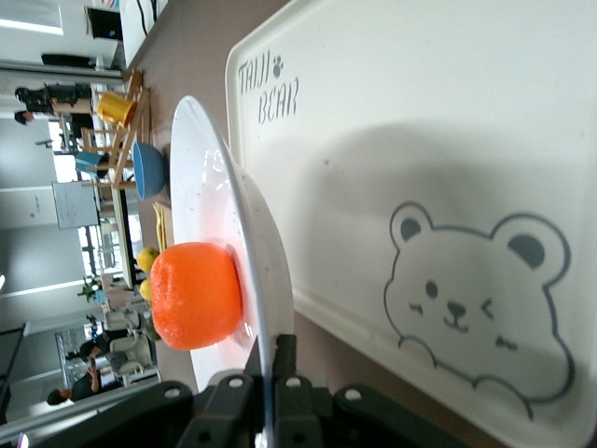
Give me the range from the camera to point <437, 342>. [centimetres] Digits only. 21.8
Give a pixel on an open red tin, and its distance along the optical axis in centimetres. Can't see any open red tin.
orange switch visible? Nope.
How far off is the orange @ <194, 293> from whoever took this picture (centimetres)? Digits only. 21.5
I'm trying to tell which is farther from the camera, point <282, 189> or the tray @ <449, 167>. point <282, 189>
